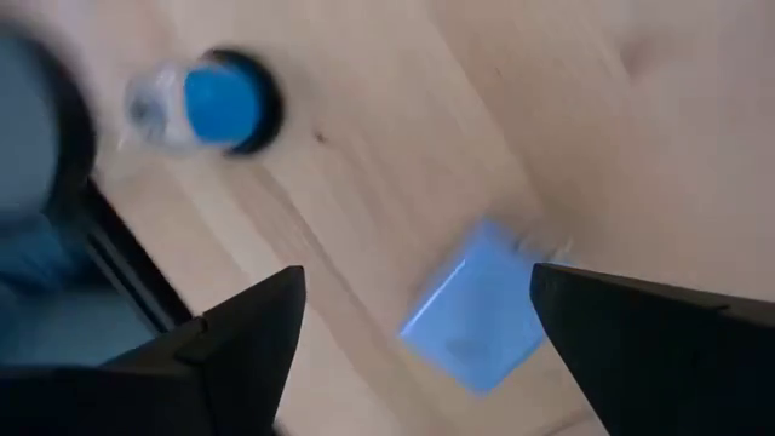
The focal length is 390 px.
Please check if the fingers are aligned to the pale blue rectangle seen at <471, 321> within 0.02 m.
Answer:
No
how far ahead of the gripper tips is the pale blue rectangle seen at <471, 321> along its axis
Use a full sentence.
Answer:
In the pointing direction, the distance still to close between the jaws and the pale blue rectangle seen at <471, 321> is 3.7 cm.
